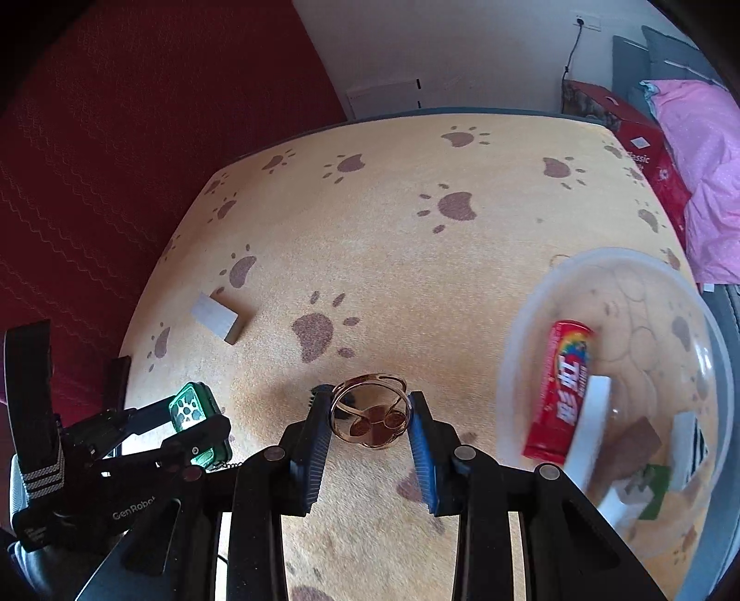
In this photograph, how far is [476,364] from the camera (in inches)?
7.45

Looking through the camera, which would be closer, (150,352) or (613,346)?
(613,346)

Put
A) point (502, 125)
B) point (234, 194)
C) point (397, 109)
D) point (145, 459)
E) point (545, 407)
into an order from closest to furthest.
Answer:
point (145, 459), point (545, 407), point (502, 125), point (234, 194), point (397, 109)

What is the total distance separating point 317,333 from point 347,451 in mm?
100

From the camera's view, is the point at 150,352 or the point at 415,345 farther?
the point at 150,352

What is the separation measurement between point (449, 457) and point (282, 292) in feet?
0.766

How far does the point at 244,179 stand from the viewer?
421 mm

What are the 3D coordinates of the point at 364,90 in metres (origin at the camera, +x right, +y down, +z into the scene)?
(-0.038, -1.279, 1.159)

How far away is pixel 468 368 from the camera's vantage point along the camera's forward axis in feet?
0.622

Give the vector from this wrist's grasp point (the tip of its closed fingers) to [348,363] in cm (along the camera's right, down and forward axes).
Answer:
(-1.9, -0.8, 8.9)

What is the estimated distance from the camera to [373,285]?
0.791ft

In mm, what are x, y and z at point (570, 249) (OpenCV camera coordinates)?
(174, -67, 200)

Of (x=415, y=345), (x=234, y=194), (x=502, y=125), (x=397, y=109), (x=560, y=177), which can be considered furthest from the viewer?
(x=397, y=109)

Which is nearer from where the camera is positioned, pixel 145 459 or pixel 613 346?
pixel 145 459

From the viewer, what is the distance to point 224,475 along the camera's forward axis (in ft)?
0.227

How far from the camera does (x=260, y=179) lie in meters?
0.398

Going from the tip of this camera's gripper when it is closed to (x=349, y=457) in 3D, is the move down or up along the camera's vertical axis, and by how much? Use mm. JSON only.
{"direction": "down", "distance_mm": 58}

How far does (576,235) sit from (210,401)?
1.115ft

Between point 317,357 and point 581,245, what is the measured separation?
254 millimetres

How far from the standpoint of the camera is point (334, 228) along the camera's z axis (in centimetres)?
28.6

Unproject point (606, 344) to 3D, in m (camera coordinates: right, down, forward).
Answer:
(0.176, 0.014, 0.161)

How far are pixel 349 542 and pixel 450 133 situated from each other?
0.455 meters

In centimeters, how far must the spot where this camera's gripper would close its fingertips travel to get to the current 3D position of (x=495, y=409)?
9.4

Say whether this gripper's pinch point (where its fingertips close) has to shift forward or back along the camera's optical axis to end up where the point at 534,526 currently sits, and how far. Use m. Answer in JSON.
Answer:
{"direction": "back", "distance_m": 0.079}

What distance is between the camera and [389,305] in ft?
0.750

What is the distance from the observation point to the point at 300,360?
232 mm

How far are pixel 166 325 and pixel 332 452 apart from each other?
299mm
